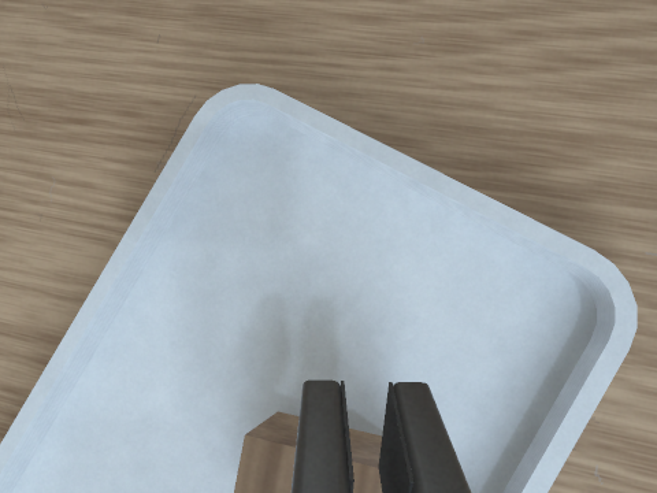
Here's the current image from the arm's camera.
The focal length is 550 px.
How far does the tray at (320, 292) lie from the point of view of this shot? 188 mm.
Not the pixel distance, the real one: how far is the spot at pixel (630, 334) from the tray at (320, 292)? 92 mm.
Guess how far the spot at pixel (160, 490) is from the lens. 186 mm.
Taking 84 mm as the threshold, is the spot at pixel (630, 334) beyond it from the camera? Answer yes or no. Yes.
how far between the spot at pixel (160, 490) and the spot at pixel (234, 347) 56 mm.
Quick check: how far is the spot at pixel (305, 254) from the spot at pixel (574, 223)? 89 mm.
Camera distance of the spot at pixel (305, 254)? 191 mm.
